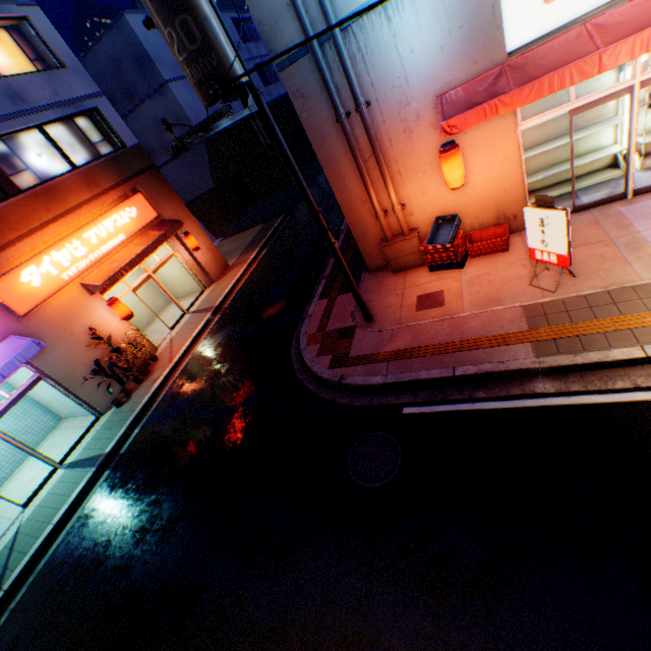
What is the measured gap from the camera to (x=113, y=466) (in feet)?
30.9

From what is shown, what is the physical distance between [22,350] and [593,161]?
16201 millimetres

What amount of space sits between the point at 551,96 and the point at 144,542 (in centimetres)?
1389

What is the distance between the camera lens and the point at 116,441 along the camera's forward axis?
9.95 meters

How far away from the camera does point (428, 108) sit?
23.6ft

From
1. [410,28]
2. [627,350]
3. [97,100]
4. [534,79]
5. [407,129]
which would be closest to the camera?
[627,350]

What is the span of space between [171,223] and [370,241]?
33.3 ft

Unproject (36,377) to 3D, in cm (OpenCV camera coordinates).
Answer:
(-909, 164, 1022)

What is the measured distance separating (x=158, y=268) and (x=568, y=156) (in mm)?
15430

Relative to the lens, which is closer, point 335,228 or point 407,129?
point 407,129

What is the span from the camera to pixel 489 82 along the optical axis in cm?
641

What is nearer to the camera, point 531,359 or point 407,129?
point 531,359

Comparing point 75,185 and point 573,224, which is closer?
point 573,224

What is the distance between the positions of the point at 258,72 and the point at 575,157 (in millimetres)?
28115

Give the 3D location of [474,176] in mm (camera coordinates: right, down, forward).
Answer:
(3612, -3612, 7891)

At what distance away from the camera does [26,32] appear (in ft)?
39.1

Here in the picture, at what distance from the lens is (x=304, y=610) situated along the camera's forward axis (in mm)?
4660

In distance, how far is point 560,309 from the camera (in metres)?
6.17

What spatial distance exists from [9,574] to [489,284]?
13262mm

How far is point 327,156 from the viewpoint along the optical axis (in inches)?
330

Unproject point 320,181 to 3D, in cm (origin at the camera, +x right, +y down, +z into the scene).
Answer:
(-34, -1076, 2433)

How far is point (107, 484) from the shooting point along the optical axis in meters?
8.94

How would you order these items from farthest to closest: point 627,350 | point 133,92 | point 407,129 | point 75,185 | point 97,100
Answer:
point 133,92 > point 97,100 > point 75,185 > point 407,129 > point 627,350
